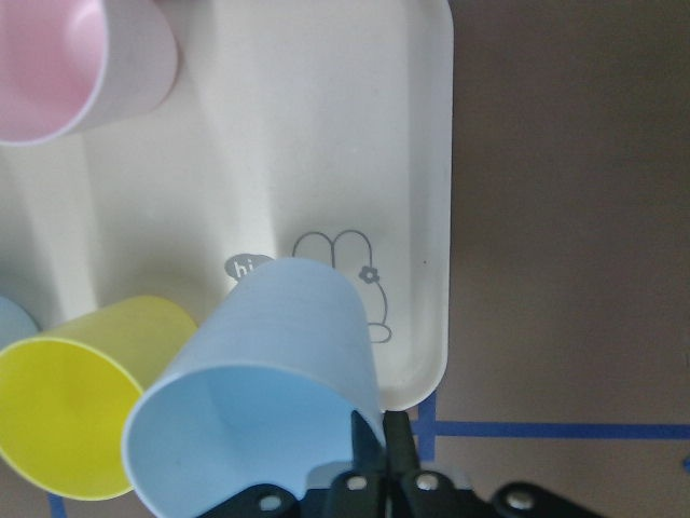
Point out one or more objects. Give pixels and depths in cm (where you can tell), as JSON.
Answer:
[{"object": "cream tray", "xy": [416, 161], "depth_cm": 25.7}, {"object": "animal drawing", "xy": [352, 270]}, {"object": "light blue IKEA cup", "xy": [264, 393]}]

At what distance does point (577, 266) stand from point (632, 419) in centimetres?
10.3

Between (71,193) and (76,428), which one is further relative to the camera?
(71,193)

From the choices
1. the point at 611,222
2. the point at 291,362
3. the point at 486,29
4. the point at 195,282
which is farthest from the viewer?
the point at 195,282

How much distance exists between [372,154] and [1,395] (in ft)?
0.679

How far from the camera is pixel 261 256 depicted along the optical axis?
27.6cm

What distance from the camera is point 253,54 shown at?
0.249 meters

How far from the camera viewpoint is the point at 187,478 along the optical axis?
0.161m

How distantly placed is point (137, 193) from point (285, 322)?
0.163 m

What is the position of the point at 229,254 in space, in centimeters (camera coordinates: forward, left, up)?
(27.8, 6.7, 0.2)

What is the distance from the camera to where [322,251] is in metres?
0.274

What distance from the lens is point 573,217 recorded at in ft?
0.860

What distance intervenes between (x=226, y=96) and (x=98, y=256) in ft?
0.387

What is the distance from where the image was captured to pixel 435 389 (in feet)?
0.966

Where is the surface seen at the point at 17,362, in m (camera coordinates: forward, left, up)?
(0.224, 0.150, -0.047)

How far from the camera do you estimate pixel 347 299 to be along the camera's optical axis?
0.619 feet

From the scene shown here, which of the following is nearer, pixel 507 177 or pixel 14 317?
pixel 507 177

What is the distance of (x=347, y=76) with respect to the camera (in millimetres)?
249
